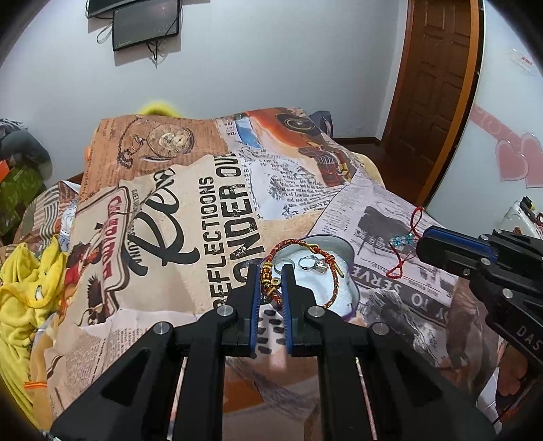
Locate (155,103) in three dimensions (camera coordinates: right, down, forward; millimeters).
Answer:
(-716, -705, 994)

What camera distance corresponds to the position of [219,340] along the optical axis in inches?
2.58

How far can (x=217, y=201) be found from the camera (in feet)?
0.95

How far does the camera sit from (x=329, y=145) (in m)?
0.60

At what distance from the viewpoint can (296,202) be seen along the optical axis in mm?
318

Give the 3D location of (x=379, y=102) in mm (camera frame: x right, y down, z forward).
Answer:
(1068, -1161, 1651)

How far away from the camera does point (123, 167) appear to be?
0.39 metres

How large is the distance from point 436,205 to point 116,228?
4.723ft

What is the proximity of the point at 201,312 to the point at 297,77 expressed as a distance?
61.00 inches

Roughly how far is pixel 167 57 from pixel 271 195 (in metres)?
1.21

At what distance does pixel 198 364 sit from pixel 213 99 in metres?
1.41

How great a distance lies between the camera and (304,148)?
0.57 meters

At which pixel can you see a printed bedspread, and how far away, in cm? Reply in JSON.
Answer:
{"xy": [204, 210], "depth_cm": 27.8}

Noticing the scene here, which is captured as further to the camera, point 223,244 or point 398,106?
point 398,106

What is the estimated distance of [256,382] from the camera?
126 millimetres

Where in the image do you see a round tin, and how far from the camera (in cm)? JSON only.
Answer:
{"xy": [345, 251], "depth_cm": 20.9}

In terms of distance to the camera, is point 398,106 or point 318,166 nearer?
point 318,166

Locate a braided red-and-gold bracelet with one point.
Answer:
[305,251]

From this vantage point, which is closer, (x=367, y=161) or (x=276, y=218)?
(x=276, y=218)

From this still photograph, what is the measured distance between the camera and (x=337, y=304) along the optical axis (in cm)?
16.3
